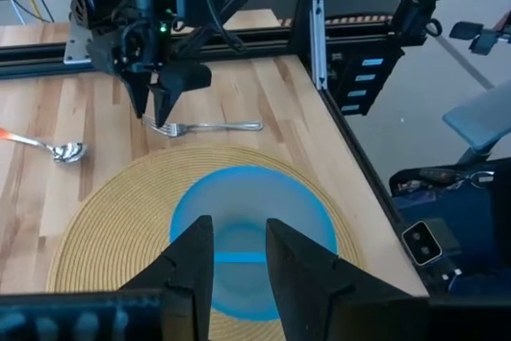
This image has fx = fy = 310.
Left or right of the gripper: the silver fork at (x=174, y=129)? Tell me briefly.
From what I can see, left.
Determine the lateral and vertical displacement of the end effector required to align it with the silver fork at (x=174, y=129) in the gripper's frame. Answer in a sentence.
Move 7.4 cm to the left and 4.3 cm down.
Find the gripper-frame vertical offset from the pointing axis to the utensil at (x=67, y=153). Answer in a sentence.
The gripper's vertical error to the utensil at (x=67, y=153), expressed in its own frame, is 6.5 cm down.
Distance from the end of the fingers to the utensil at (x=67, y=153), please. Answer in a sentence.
Distance is 39.9 cm.
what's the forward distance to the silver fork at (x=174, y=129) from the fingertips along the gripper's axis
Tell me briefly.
Looks like 38.8 cm.
